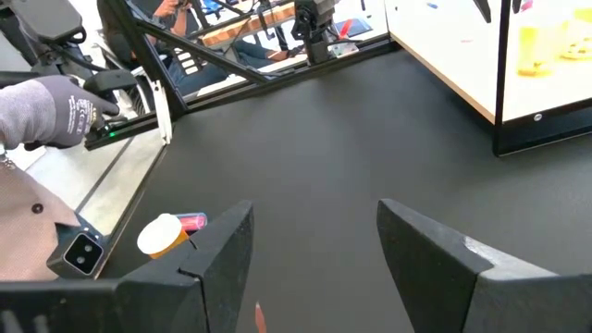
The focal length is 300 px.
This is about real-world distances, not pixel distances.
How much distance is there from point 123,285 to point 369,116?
0.479 meters

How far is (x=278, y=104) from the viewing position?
2.070ft

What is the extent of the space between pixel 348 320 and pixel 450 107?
0.334m

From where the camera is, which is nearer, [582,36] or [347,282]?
[347,282]

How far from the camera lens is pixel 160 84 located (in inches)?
27.65

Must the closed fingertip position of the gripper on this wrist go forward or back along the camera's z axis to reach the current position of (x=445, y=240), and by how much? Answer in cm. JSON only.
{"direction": "back", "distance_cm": 3.8}

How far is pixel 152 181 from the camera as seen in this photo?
546mm

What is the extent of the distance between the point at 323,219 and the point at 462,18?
1.447ft

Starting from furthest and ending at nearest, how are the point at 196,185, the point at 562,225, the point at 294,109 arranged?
the point at 294,109
the point at 196,185
the point at 562,225

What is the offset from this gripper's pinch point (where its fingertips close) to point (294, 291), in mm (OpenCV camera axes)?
(-11, 105, 177)

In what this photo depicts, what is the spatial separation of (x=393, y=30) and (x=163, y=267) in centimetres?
68.8

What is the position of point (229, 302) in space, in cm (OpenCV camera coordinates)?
(-1.7, 3.6, 7.8)

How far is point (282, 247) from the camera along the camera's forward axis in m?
0.333

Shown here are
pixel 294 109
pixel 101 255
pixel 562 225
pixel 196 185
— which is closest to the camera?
pixel 562 225

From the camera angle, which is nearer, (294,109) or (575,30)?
(575,30)

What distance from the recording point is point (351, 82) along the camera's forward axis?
1.977 ft

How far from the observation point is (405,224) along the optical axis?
0.084 metres

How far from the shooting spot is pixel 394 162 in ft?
1.254

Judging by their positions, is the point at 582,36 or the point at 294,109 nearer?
the point at 582,36

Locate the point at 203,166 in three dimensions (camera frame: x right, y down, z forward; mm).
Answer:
(-162, 6, 528)

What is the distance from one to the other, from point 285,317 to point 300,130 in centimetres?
31.8

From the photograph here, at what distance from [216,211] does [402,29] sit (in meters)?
0.512

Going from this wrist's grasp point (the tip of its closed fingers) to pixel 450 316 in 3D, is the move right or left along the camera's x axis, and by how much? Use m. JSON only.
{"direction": "right", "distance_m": 0.024}

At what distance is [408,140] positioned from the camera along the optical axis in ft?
1.338

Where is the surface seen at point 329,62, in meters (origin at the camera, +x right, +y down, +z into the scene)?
(0.080, -0.231, 0.684)

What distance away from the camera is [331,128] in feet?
1.622

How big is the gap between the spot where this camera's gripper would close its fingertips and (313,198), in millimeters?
271
